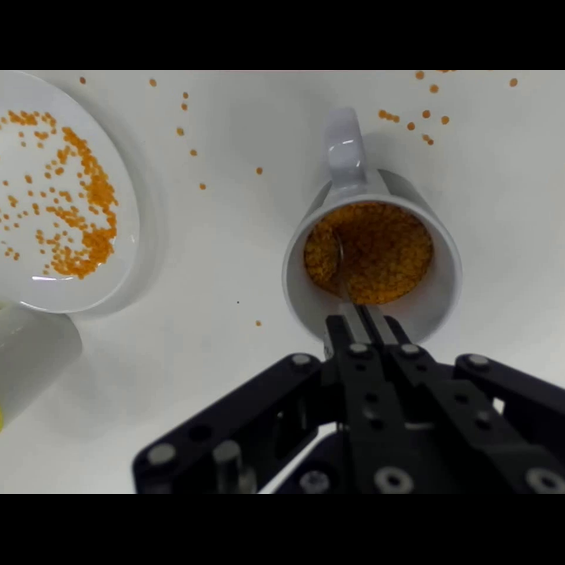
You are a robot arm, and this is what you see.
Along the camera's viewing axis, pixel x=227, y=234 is 32 cm out.
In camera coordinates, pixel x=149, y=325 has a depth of 37 cm.
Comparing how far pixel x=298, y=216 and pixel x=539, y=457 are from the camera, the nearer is pixel x=539, y=457.
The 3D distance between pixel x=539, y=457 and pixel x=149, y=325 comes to 33 cm.
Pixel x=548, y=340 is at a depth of 31 cm.
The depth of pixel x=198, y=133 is 29 cm.
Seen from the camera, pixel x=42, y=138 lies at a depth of 31 cm.
